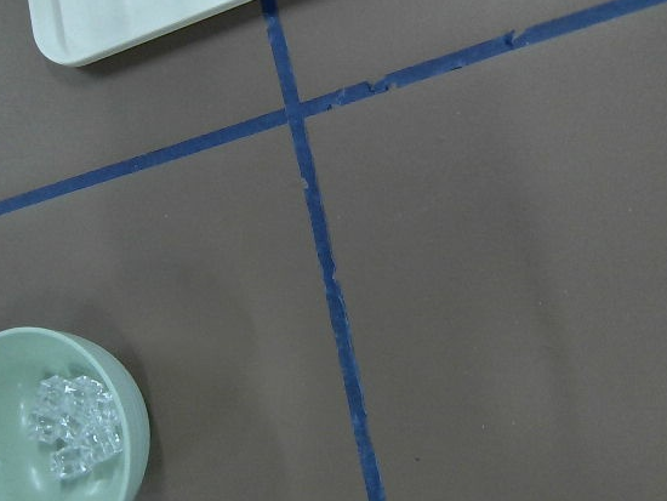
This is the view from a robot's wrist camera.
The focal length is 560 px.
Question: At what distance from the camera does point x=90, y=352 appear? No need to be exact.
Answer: Approx. 314 mm.

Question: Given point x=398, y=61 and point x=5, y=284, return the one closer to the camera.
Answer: Point x=398, y=61.

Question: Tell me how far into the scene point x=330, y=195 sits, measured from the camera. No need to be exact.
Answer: Approx. 337 mm.

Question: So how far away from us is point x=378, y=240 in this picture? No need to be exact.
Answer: Approx. 328 mm.

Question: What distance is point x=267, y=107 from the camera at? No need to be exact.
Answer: Approx. 350 mm.

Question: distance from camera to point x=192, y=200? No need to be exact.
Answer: Approx. 360 mm.

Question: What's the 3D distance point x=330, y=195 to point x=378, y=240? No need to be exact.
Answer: Approx. 40 mm.

